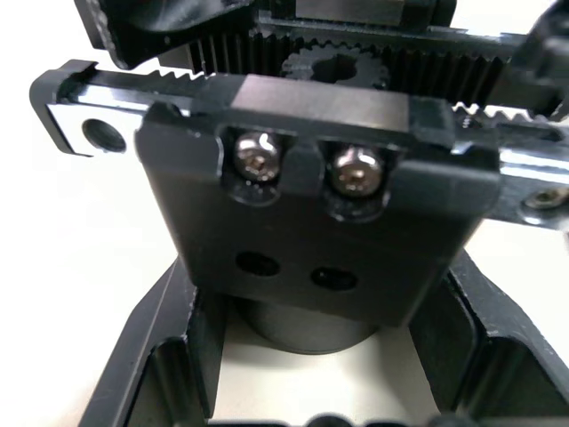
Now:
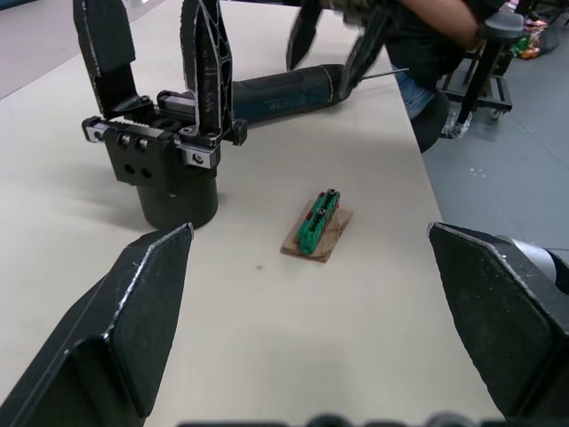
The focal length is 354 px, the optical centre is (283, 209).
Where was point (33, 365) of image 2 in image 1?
on the gripper
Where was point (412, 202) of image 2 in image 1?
out of view
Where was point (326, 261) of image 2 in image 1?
out of view
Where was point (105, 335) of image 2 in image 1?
on the gripper
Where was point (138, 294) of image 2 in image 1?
on the gripper
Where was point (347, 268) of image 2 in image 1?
out of view
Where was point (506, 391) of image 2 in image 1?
on the gripper
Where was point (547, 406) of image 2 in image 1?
on the gripper
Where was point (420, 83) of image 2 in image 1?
out of view
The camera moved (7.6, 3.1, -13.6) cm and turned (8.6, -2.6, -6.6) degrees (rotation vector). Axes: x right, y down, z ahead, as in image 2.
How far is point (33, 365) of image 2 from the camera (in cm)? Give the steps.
Same point in image 1: it moves with the camera, so can't triangulate
Depth ≈ 5.5 cm
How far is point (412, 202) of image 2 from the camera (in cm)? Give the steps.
Same point in image 1: out of view, so can't triangulate
Depth ≈ 24.6 cm
